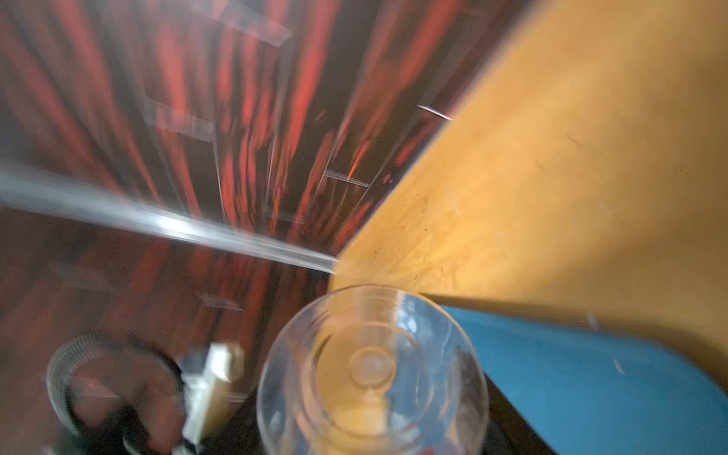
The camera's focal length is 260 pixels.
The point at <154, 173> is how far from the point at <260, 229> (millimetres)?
Approximately 303mm.
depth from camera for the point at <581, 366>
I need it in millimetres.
Approximately 166mm.
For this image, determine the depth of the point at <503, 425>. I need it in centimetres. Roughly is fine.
Approximately 7cm.
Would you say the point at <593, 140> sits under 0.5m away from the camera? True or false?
True.
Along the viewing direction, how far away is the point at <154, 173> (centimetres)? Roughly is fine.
Approximately 65cm.
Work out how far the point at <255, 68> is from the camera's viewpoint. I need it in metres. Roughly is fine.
Approximately 0.40m.
